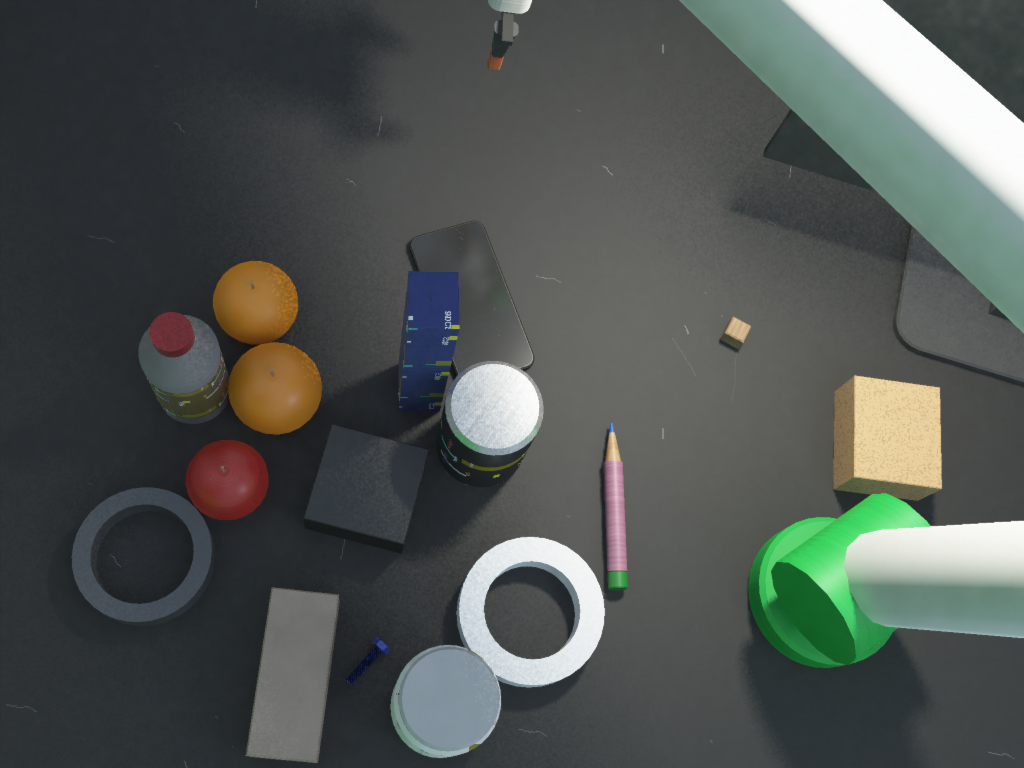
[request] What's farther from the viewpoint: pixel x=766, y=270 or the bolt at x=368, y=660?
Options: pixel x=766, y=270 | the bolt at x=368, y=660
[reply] pixel x=766, y=270
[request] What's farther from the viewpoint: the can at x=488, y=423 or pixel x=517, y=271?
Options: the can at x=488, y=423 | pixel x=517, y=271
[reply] pixel x=517, y=271
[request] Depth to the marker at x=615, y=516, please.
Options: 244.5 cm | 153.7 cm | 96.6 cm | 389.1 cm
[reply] 96.6 cm
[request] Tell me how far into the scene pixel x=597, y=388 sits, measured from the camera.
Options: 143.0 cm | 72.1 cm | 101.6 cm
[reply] 101.6 cm
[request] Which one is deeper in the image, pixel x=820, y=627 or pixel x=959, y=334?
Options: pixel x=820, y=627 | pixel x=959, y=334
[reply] pixel x=959, y=334
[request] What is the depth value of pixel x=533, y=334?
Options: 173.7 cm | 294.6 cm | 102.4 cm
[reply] 102.4 cm
